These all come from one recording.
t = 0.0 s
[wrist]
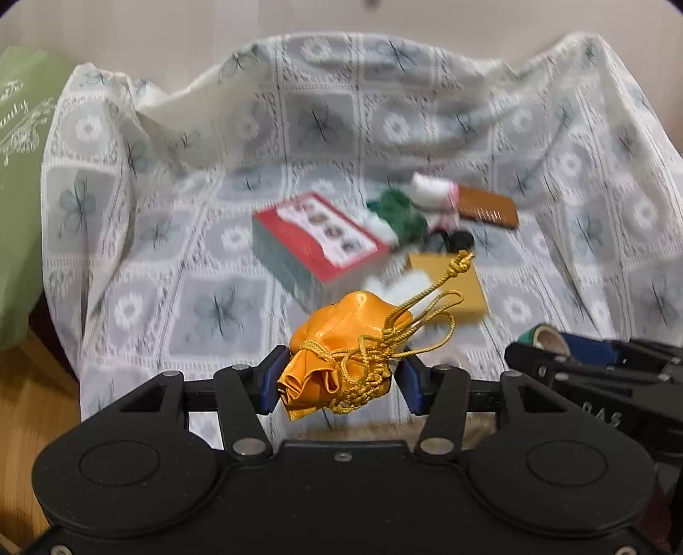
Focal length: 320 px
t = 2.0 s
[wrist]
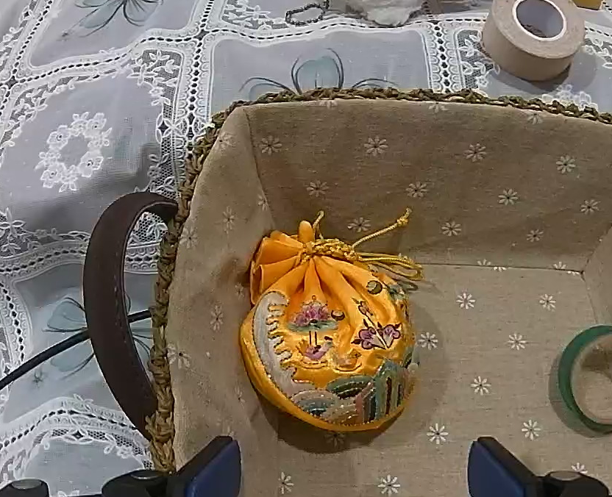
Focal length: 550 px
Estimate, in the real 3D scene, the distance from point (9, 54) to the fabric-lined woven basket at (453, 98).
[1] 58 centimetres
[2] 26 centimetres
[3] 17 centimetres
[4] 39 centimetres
[2]
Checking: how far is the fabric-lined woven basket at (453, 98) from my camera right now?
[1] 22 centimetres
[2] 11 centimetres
[1]
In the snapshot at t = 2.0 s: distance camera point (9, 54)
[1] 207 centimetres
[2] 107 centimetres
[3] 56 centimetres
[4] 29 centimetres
[4]
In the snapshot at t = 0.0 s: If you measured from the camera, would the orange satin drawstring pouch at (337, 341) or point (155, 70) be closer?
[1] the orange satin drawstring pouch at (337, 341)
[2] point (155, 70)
[1]
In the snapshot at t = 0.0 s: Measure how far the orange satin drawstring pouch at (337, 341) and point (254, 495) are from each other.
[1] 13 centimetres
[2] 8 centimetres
[2]
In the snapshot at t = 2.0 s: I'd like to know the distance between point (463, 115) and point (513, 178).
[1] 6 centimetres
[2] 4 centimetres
[2]
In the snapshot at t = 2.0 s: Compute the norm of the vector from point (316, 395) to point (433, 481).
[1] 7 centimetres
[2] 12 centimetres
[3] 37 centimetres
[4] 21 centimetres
[1]
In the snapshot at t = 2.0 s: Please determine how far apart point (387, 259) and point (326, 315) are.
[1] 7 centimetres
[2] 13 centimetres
[1]
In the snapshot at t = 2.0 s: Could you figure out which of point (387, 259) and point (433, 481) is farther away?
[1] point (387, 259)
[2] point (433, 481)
[1]
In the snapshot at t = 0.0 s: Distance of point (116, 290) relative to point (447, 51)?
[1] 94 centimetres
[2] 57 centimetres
[2]
